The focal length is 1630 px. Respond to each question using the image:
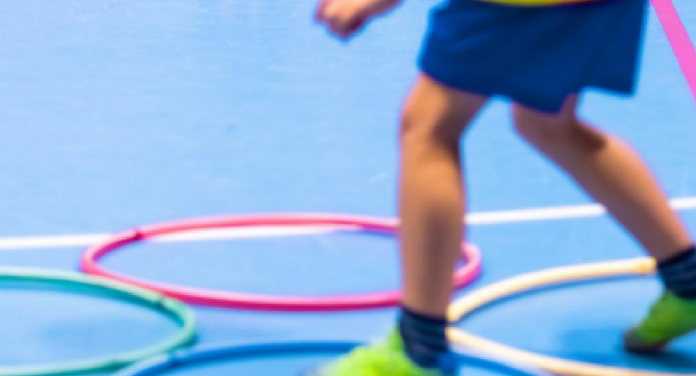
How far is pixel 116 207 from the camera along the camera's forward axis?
5016 mm

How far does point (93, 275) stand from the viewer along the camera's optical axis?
14.4ft

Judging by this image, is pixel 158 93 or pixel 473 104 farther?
pixel 158 93

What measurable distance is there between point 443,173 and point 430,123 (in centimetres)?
11

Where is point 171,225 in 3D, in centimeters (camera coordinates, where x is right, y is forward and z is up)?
(-51, 471, -11)

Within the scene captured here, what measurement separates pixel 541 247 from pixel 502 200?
1.41ft

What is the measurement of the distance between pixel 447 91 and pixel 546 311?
949mm

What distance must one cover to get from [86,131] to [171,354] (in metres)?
2.06

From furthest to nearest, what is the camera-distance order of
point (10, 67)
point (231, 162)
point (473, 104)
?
point (10, 67), point (231, 162), point (473, 104)

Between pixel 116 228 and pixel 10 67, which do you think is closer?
pixel 116 228

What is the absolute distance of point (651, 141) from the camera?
5.65 metres

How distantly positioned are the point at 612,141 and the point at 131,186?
6.34 feet

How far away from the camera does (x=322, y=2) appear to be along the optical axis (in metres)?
3.47

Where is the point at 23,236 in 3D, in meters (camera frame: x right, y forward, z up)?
(-0.94, 4.77, -0.14)

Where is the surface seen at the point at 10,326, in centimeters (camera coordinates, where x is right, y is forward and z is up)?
(-85, 414, -35)

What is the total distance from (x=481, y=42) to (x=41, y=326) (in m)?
1.43

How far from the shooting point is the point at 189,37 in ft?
23.2

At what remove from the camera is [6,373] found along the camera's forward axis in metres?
3.70

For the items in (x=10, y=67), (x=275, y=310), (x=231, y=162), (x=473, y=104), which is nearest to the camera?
(x=473, y=104)

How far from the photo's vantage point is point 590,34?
352 centimetres

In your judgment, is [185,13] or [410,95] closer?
[410,95]

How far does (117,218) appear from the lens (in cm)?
492

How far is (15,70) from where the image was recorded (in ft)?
21.5
